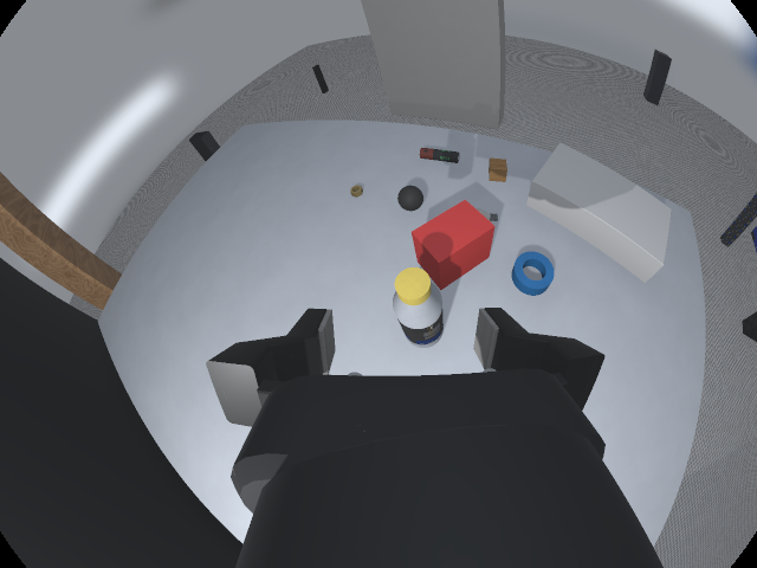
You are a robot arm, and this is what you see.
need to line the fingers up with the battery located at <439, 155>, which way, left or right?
My answer: right.
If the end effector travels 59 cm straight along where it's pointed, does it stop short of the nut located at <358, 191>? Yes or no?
no
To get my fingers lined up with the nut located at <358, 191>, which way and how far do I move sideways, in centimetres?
Looks like 5.2 cm left.
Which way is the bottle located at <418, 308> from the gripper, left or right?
Right, as far as I can tell.
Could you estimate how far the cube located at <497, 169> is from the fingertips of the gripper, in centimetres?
roughly 38.7 cm
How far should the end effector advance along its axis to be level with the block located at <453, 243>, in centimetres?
That'd be 19.6 cm.
